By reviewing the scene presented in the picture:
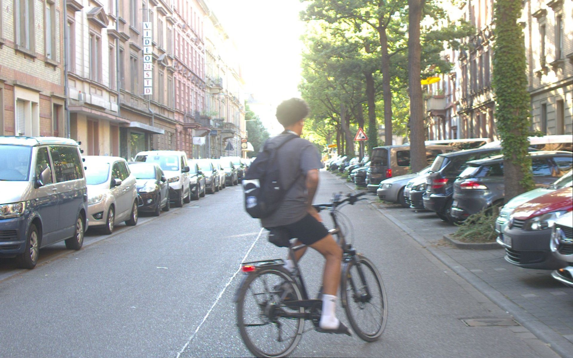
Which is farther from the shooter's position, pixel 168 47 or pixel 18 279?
pixel 168 47

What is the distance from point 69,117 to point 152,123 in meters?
13.9

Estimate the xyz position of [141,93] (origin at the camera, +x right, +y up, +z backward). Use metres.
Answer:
(-7.70, 4.35, -54.81)

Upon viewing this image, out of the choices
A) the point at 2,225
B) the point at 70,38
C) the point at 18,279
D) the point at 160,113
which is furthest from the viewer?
the point at 160,113

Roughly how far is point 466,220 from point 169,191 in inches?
430

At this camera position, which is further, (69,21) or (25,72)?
(69,21)

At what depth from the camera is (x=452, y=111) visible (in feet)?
255

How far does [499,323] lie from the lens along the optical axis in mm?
9474

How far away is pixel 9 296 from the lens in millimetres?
11770

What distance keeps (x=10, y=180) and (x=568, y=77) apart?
32.1 m

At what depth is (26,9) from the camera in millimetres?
33610

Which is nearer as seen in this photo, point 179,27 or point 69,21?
point 69,21

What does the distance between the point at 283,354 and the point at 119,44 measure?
43.4 m

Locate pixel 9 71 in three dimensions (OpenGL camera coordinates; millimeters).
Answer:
(-8532, 3218, -31785)

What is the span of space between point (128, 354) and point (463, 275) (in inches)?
248

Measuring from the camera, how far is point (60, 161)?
1621 cm

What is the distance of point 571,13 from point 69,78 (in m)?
20.6

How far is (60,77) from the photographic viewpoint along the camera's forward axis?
3805 cm

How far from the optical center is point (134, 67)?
174 feet

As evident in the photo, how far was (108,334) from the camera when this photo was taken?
29.8 feet

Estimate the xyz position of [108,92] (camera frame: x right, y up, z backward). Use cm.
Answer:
(-792, 370, -4588)

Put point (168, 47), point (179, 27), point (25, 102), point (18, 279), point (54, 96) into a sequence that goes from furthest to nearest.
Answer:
point (179, 27) > point (168, 47) > point (54, 96) > point (25, 102) > point (18, 279)

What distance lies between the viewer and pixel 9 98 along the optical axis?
104 ft
